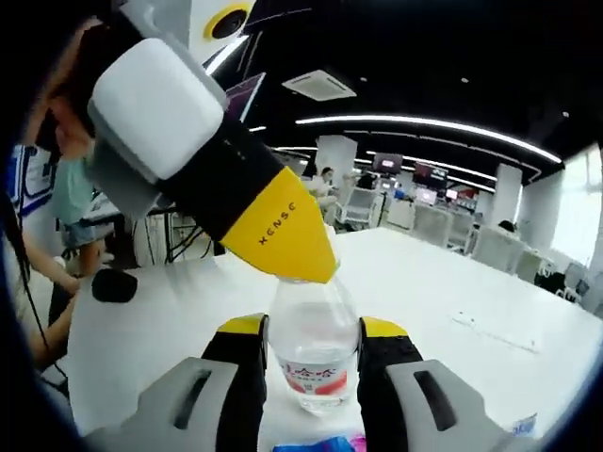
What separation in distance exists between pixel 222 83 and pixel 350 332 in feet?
14.444

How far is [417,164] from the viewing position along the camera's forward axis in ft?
9.132

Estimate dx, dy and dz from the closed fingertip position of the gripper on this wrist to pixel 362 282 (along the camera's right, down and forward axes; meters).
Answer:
(0.103, 0.058, 0.284)

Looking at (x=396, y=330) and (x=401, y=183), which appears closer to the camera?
(x=396, y=330)

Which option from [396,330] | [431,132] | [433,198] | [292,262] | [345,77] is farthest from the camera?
[431,132]

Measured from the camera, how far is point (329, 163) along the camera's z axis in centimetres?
551.1

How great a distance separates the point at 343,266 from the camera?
47.9 cm

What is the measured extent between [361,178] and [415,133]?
3.141 metres

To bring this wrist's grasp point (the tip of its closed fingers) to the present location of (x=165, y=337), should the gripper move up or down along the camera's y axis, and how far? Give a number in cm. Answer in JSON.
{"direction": "down", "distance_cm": 7.9}

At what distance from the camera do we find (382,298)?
35.3 cm

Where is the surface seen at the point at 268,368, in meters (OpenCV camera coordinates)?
(-0.045, 0.155, 0.179)

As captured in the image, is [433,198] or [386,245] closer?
[386,245]

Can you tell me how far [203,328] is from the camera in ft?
0.697

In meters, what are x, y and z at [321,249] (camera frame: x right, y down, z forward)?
(0.004, 0.007, 0.067)

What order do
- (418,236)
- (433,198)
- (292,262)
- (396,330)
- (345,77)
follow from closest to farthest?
1. (292,262)
2. (396,330)
3. (418,236)
4. (345,77)
5. (433,198)

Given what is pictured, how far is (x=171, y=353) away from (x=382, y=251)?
618mm

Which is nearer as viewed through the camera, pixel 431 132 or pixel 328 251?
pixel 328 251

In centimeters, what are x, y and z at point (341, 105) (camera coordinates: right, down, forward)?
(71.3, -279.1, 381.2)

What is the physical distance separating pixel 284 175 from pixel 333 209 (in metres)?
3.171

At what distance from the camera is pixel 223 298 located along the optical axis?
283 millimetres

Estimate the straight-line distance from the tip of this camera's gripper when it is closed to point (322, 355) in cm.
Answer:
4.4

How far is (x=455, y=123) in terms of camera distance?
8.764 ft

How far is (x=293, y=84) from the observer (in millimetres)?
2666

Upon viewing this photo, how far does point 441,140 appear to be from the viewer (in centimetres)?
398.9

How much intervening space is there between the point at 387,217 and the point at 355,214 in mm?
2718

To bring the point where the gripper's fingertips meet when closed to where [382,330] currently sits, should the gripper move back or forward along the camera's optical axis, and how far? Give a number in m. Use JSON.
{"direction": "back", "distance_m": 0.046}

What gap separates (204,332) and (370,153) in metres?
6.240
